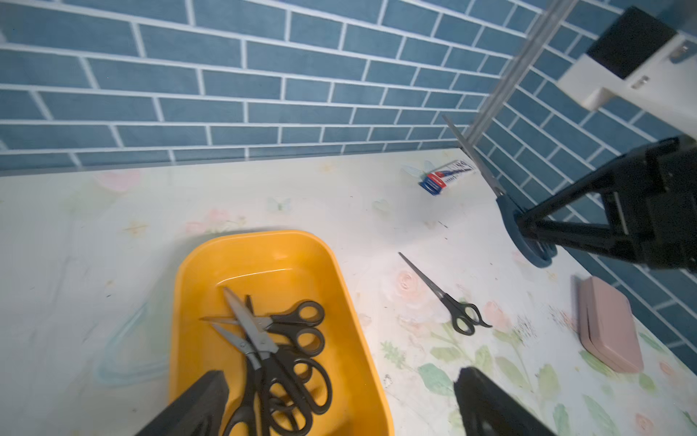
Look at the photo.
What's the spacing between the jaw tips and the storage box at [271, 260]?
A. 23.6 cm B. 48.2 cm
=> A
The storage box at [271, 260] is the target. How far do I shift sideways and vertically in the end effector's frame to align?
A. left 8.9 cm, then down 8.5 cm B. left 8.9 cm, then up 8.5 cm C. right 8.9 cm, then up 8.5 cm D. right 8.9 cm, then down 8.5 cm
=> A
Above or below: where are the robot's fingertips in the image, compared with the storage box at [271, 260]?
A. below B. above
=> A
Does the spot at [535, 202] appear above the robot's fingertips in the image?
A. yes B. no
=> A
